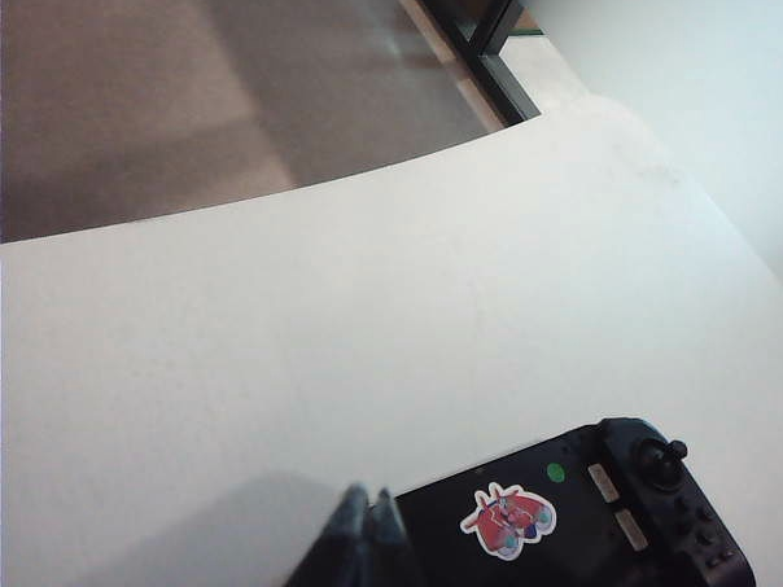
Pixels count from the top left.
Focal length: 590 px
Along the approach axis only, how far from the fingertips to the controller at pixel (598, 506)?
Estimated 5.8 in.

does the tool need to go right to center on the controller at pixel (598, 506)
Yes

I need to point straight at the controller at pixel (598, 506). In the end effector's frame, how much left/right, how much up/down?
Move 3.8 in right and 6.8 in down.

